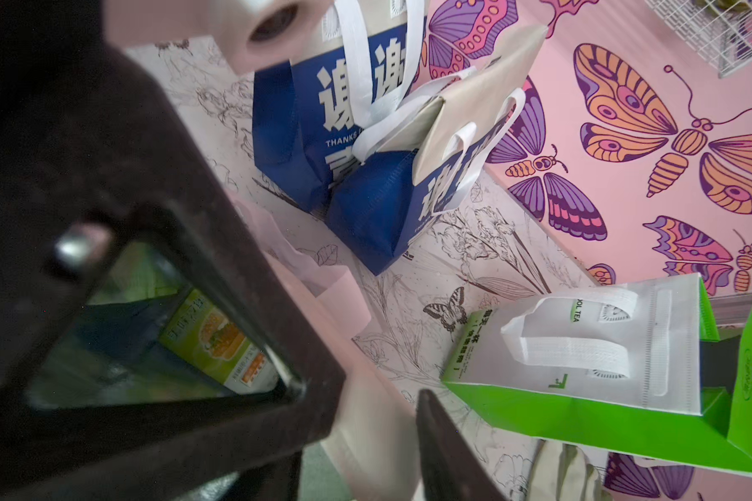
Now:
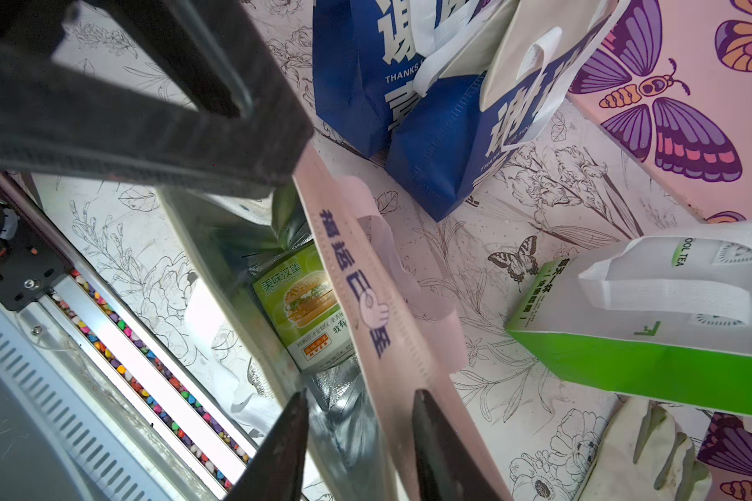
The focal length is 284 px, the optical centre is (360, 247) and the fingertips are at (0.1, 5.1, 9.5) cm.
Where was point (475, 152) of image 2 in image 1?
[409, 217]
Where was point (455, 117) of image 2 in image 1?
[391, 183]
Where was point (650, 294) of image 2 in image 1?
[558, 351]
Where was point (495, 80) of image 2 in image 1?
[425, 160]
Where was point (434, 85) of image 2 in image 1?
[371, 156]
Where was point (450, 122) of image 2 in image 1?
[387, 188]
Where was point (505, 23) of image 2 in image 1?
[433, 116]
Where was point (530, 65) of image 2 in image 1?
[452, 149]
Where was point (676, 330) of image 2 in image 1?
[579, 384]
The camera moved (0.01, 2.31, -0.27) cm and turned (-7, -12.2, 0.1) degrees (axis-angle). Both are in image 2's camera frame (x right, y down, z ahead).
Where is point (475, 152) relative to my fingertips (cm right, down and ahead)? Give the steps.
Same point in image 1: (409, 217)
Lens distortion: small, but non-square pixels can throw off triangulation
Depth ≈ 27.8 cm
Right of the camera ≈ 11.2 cm
Down from the camera ≈ -8.7 cm
From the fingertips = (right, down, depth) - fingertips = (11.2, -8.7, 27.8) - (0.1, 5.1, 9.5) = (11.1, -13.8, 18.3) cm
Between the fingers? no
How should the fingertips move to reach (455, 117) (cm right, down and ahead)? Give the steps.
Same point in image 1: (391, 183)
Lens distortion: small, but non-square pixels can throw off triangulation
Depth ≈ 27.4 cm
Right of the camera ≈ 9.1 cm
Down from the camera ≈ -11.7 cm
From the fingertips = (right, down, depth) - fingertips = (9.1, -11.7, 27.4) - (0.1, 5.1, 9.5) = (9.0, -16.8, 17.9) cm
Between the fingers? no
